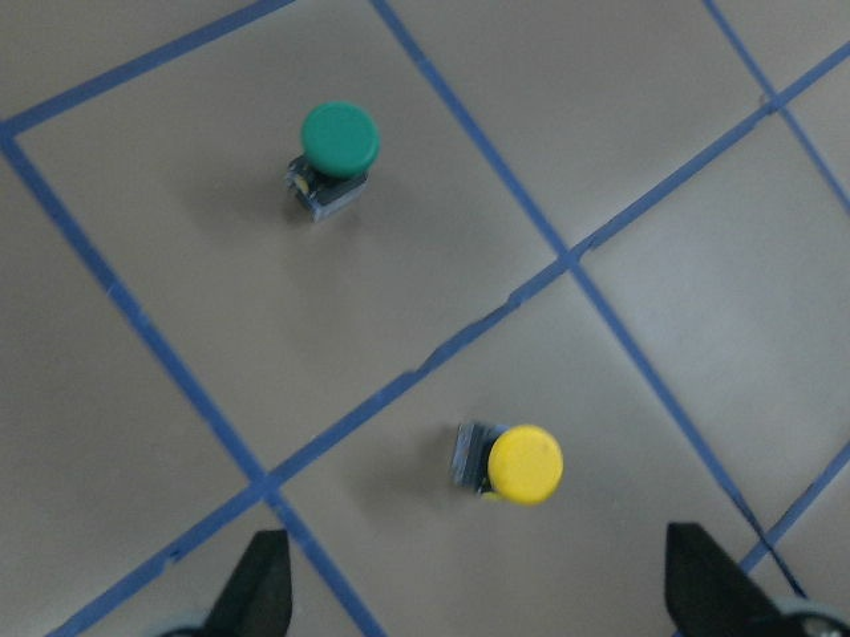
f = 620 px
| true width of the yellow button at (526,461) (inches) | 1.4 |
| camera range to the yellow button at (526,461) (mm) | 295 |
